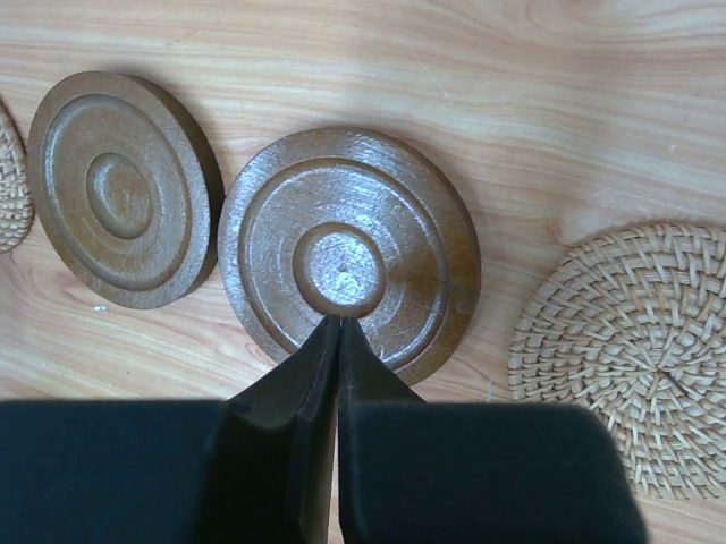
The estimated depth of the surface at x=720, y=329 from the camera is 13.6 cm.
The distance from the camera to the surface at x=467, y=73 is 14.4 cm.
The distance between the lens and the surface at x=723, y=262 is 13.0 cm.
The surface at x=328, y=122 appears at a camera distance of 16.6 cm.
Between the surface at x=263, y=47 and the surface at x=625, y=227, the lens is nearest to the surface at x=625, y=227.
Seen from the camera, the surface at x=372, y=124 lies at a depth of 16.0 cm.
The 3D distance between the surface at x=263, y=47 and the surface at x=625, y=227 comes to 14.3 cm.
